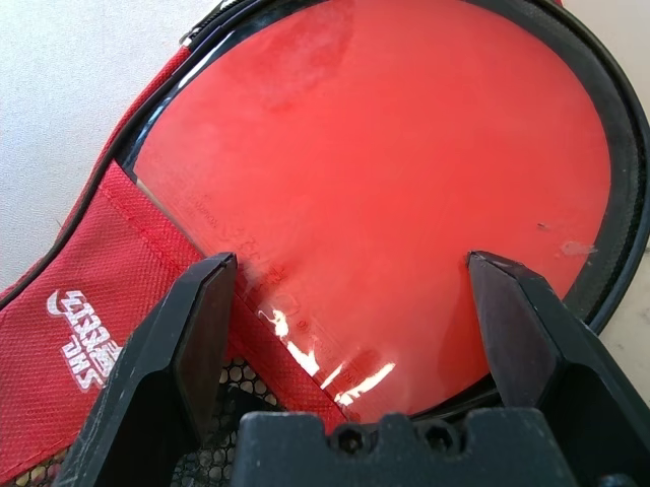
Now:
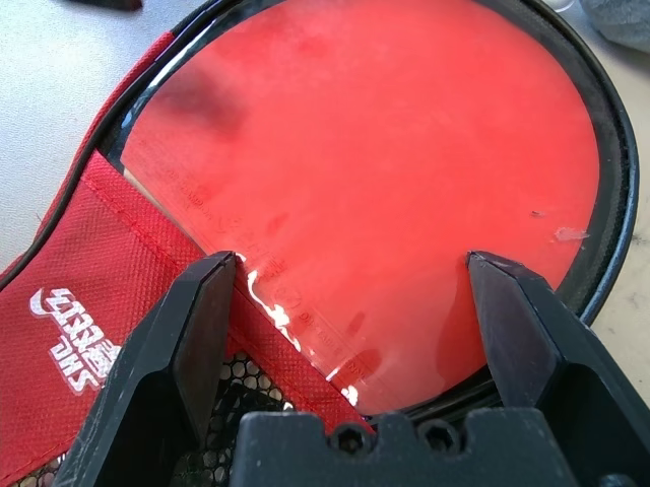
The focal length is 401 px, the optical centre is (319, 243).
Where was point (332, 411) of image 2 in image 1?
[326, 416]
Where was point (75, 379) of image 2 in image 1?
[82, 377]
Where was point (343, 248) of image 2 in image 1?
[344, 255]
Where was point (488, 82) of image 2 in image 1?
[497, 91]
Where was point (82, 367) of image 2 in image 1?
[89, 366]
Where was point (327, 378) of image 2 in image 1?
[321, 387]
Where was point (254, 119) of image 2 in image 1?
[263, 129]
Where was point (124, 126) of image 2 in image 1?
[140, 137]
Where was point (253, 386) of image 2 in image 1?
[249, 390]
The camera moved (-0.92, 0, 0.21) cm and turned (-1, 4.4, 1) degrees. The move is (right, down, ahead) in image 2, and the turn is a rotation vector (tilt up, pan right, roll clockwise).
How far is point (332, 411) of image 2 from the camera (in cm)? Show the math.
Same point in image 1: (326, 416)
Lens distortion: small
Without the rotation = (326, 416) rotated by (1, -4.4, -1) degrees = (298, 408)
Shift in x = 298 - 332 = -34 px
Pixels from centre = 298 - 319 = -21 px
Depth = (focal length · move right - pixels from centre · move ahead) / shift = (401 · (-0.92) - (-21) · 0.21) / (-34) = (-368.92 - (-4.41)) / (-34) = -364.51 / (-34) = 10.7 cm
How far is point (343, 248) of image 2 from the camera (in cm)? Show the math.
Same point in image 1: (344, 255)
Lens distortion: small
Without the rotation = (344, 255) rotated by (1, -4.4, -1) degrees = (313, 248)
Shift in x = 313 - 343 = -30 px
Pixels from centre = 313 - 319 = -6 px
Depth = (focal length · move right - pixels from centre · move ahead) / shift = (401 · (-0.92) - (-6) · 0.21) / (-30) = (-368.92 - (-1.26)) / (-30) = -367.66 / (-30) = 12.3 cm
